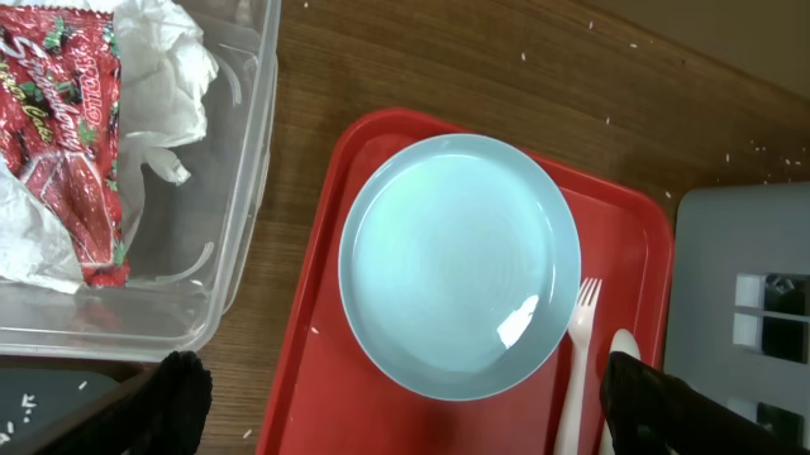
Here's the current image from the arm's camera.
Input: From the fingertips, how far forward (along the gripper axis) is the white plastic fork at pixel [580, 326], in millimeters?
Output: Projected onto the approach axis, the distance from the fingertips to the white plastic fork at pixel [580, 326] comes to 189 millimeters.
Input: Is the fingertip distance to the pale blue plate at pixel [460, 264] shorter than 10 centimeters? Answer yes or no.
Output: No
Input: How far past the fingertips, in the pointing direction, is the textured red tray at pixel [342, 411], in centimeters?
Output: The approach depth from the fingertips to the textured red tray at pixel [342, 411] is about 12.3 centimeters.
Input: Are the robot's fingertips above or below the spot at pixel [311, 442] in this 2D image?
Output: The robot's fingertips appear above the spot at pixel [311, 442] in the 2D image.
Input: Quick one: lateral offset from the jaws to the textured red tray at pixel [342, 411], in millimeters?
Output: The left/right gap between the gripper fingers and the textured red tray at pixel [342, 411] measures 42 millimeters to the left.
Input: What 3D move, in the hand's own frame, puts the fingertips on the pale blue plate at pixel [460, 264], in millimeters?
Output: The TCP reaches the pale blue plate at pixel [460, 264] after a tool-frame translation of 40 millimeters to the right, 85 millimeters down and 190 millimeters forward.
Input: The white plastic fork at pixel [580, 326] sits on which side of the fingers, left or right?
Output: Relative to my fingers, the white plastic fork at pixel [580, 326] is on my right.
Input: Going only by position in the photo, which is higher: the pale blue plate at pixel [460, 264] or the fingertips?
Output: The pale blue plate at pixel [460, 264] is higher in the photo.
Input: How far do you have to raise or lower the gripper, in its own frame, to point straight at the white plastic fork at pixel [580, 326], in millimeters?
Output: For the arm to point straight at the white plastic fork at pixel [580, 326], its up/down shift in the gripper's frame is 142 millimeters down.
